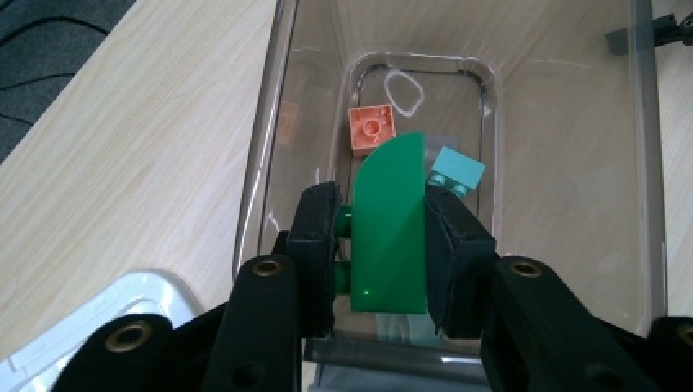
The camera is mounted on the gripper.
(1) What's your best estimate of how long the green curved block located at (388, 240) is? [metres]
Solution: 0.046 metres.
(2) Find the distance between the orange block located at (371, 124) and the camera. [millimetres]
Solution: 262 millimetres.
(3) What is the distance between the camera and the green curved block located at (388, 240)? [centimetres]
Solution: 9.4 centimetres.
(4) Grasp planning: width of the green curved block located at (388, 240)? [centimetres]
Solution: 1.9 centimetres.
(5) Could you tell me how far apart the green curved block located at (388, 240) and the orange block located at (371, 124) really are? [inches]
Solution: 7.1 inches.
